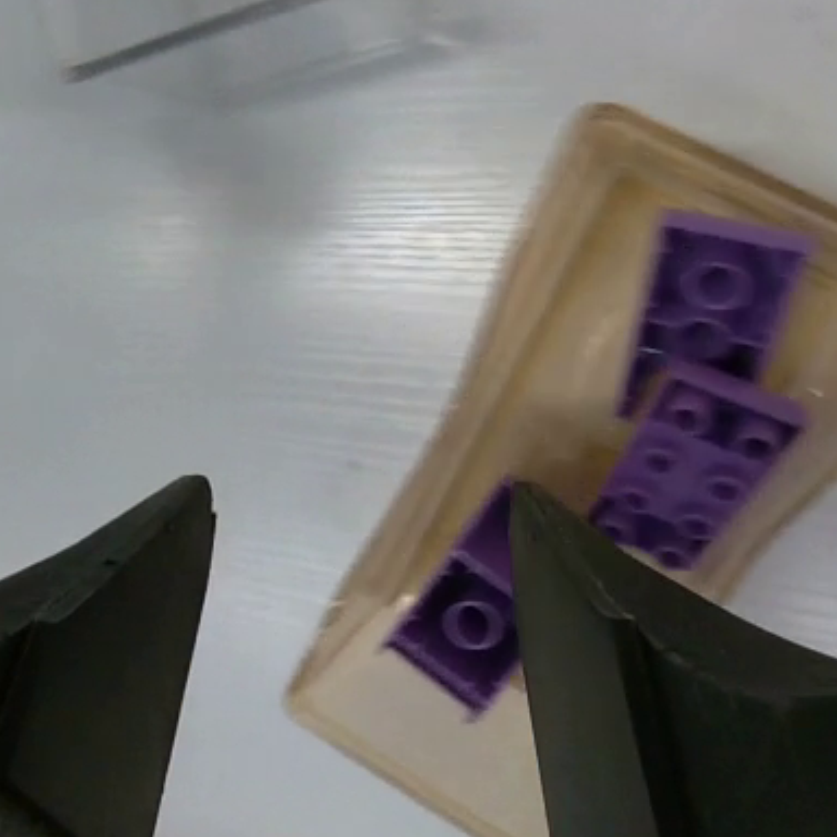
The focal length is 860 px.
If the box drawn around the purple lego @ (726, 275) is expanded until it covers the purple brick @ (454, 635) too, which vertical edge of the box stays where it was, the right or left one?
right
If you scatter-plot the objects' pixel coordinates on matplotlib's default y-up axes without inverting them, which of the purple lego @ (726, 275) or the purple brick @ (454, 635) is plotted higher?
the purple brick
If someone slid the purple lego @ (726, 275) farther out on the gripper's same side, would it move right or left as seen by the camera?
right
